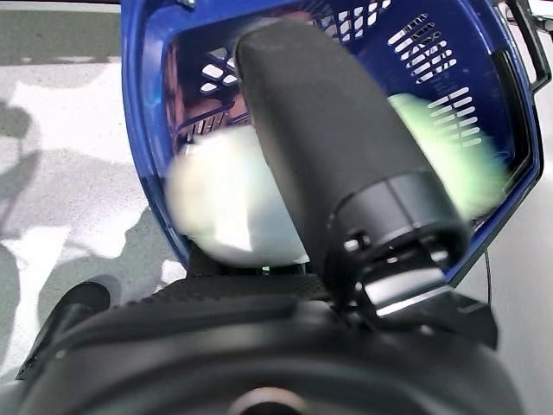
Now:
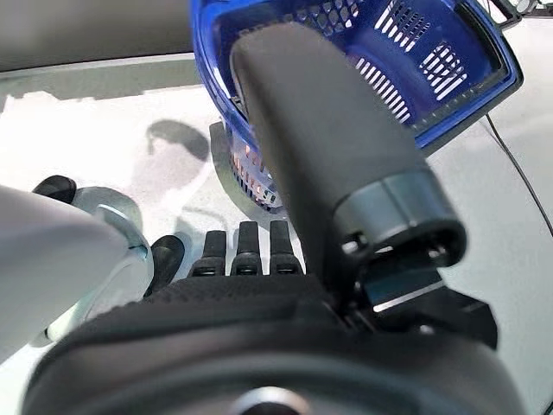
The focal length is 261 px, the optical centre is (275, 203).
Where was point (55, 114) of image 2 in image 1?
out of view
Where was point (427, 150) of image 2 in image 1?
hidden
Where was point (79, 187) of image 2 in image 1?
out of view
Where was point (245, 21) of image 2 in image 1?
[220, 39]
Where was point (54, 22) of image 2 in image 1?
out of view
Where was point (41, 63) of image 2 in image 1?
out of view
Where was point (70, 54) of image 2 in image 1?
out of view
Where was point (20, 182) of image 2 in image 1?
out of view
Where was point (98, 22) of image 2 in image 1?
out of view
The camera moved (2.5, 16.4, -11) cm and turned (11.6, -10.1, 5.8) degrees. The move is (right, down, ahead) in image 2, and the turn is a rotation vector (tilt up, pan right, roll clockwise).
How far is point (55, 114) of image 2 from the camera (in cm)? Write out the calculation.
Match in image 1: out of view, so can't triangulate
Estimated depth: about 54.9 cm
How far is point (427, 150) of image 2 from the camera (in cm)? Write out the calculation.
Match in image 1: hidden, so can't triangulate
Estimated depth: about 32.7 cm
